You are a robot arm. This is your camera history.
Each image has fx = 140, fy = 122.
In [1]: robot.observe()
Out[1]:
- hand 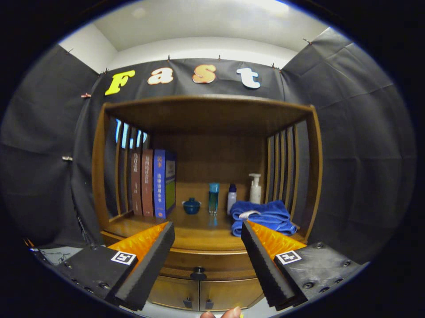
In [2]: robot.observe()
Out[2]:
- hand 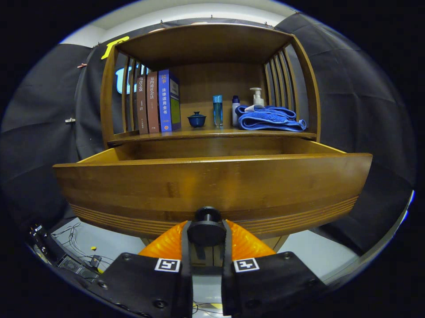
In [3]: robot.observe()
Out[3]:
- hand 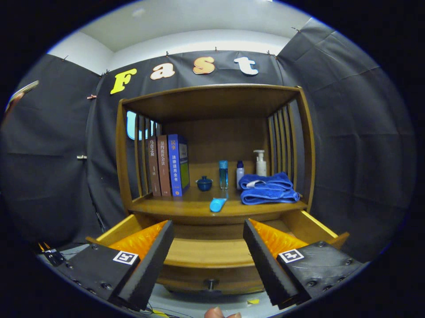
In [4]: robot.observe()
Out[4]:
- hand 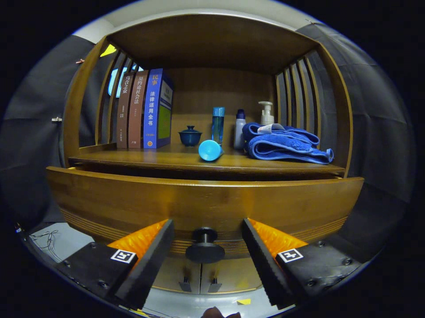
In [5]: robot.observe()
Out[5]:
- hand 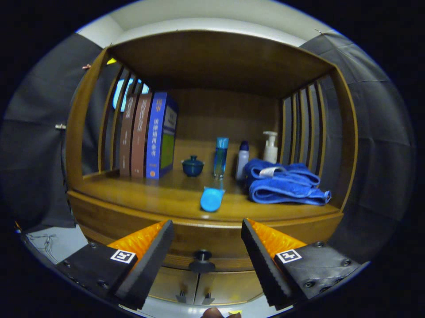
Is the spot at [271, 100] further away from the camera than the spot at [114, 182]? Yes
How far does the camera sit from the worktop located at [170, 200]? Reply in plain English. The depth is 23.1 cm.
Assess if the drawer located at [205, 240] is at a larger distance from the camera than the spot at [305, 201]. No
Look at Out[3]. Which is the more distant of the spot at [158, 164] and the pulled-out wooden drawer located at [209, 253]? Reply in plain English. The spot at [158, 164], by depth.
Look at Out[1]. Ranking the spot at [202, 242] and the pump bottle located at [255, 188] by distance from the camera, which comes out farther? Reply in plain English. The pump bottle located at [255, 188] sits farther back.
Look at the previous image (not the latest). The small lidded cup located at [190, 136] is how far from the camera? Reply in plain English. It's roughly 40.6 cm from the lens.
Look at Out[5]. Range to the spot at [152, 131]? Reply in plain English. 34.6 cm or so.
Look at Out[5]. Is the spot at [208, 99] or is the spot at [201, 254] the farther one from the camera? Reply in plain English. The spot at [208, 99] is further away.
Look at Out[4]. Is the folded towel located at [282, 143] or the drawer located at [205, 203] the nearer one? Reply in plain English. I'd say the drawer.
